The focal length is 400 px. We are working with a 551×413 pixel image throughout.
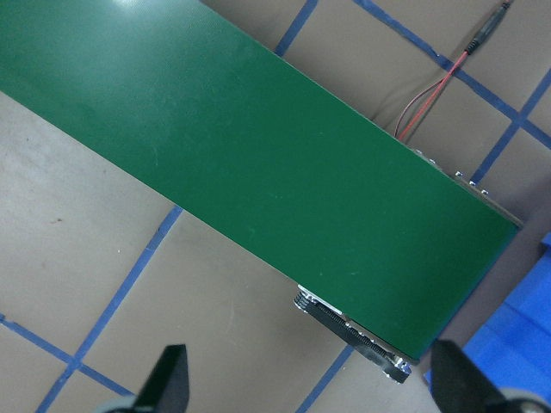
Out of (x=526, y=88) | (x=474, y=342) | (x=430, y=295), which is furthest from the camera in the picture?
(x=474, y=342)

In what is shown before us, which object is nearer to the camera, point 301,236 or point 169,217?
point 301,236

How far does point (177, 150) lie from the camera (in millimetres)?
328

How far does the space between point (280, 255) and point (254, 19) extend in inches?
8.90

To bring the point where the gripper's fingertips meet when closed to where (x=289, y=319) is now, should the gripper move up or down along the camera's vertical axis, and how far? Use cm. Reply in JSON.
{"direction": "down", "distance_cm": 6.3}

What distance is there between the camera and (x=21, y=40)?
31.3 centimetres

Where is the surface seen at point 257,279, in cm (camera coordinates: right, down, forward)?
(-2.0, 7.6, 42.3)

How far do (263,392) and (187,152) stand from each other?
28.4 cm

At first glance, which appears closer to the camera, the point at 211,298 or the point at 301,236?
the point at 301,236

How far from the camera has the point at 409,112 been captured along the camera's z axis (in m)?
0.397

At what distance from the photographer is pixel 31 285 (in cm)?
42.2

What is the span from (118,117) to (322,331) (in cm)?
29.5

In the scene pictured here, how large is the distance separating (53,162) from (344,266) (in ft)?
0.999

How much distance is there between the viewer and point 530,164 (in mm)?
407

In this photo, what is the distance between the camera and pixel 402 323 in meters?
0.357

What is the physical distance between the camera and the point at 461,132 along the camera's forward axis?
40.1 centimetres

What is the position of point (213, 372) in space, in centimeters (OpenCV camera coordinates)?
(-6.9, 18.2, 44.0)

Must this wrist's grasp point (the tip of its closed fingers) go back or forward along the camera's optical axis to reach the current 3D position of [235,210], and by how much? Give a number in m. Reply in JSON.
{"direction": "forward", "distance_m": 0.176}

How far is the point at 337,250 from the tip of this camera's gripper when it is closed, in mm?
190

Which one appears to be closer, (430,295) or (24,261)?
(430,295)

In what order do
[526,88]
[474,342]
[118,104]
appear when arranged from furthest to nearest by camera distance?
[474,342], [526,88], [118,104]

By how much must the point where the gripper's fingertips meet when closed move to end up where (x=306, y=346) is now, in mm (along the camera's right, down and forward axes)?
(21, 94, 276)

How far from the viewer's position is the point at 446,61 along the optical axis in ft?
1.276

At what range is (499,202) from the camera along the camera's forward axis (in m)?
0.412

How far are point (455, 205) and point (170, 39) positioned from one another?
0.271 meters

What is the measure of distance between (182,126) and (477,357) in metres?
0.367

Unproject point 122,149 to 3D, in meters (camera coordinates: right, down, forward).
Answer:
(-0.126, -0.048, 0.326)
